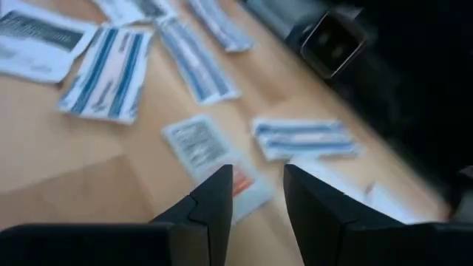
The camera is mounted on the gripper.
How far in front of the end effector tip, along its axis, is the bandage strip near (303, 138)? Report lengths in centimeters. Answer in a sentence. The gripper's remaining advance to be level with the bandage strip near (303, 138) is 6.0cm.
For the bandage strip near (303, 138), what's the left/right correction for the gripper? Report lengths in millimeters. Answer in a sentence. Measured left/right from the fingertips, the bandage strip near (303, 138) sits 35mm right.
